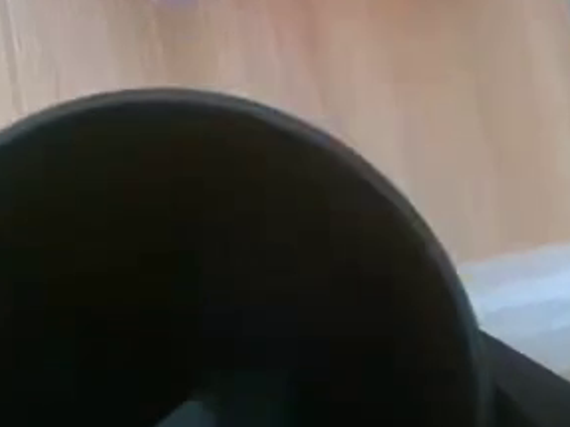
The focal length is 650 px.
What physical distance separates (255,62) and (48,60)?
6.4 centimetres

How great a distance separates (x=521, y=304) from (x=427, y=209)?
4.4cm

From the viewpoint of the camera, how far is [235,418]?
0.226ft

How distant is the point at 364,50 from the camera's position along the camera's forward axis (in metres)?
0.217

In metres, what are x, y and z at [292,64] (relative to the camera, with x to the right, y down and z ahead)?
(0.003, -0.048, 0.212)

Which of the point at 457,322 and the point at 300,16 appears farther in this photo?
the point at 300,16

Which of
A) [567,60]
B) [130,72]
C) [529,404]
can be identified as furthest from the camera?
[567,60]

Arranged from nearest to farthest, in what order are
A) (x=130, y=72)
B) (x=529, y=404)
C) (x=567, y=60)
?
(x=529, y=404)
(x=130, y=72)
(x=567, y=60)

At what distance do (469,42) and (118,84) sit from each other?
118 mm

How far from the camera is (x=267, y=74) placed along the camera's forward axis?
210mm

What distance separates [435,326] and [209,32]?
0.484ft

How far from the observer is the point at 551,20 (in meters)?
0.228

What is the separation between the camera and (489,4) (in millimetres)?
226

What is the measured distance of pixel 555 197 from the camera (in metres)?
0.217

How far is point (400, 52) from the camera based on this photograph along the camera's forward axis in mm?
218

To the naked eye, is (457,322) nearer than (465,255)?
Yes

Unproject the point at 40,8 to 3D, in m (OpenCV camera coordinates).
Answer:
(-0.076, -0.063, 0.204)

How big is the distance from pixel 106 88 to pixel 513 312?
14.8 cm

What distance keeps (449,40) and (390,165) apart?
50 millimetres

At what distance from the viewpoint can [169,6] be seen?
0.209 meters

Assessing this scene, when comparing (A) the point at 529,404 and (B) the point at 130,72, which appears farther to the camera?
(B) the point at 130,72

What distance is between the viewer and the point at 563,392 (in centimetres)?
7.6

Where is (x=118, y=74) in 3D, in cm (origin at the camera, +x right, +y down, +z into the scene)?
(-5.2, -4.3, 20.3)
